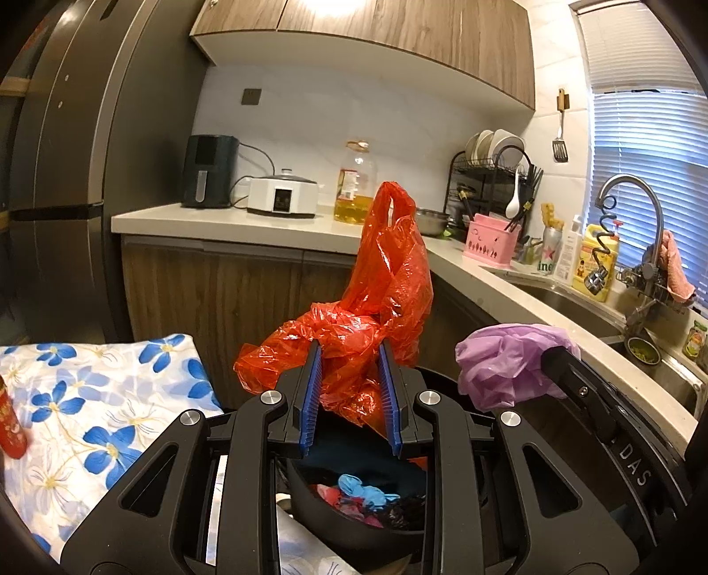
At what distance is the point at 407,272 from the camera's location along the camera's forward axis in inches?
5.18

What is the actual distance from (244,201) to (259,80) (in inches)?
24.50

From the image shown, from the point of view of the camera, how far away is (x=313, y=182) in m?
0.96

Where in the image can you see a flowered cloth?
(102,398)

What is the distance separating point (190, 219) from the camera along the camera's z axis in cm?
66.5

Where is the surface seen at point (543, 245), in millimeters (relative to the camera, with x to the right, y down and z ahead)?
(721, -138, 820)

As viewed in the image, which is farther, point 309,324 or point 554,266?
point 554,266

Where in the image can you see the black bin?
(336, 509)

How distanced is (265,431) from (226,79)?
1.47 meters

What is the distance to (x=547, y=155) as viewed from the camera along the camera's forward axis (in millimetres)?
839

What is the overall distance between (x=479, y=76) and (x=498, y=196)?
0.57m

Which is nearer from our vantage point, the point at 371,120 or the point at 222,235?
the point at 222,235

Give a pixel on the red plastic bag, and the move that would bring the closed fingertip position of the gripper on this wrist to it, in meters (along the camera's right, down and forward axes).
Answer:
(385, 283), offset (0.017, -0.034, -0.001)

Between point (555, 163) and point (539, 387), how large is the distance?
1.14 meters

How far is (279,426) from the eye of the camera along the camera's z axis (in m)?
0.07

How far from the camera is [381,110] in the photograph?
1112mm

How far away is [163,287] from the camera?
0.69 meters

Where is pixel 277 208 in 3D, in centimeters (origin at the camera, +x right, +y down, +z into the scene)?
(-25.4, -25.2, 88.6)

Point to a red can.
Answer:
(11, 425)

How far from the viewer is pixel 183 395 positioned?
0.937 ft

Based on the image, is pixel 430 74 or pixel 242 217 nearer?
pixel 242 217
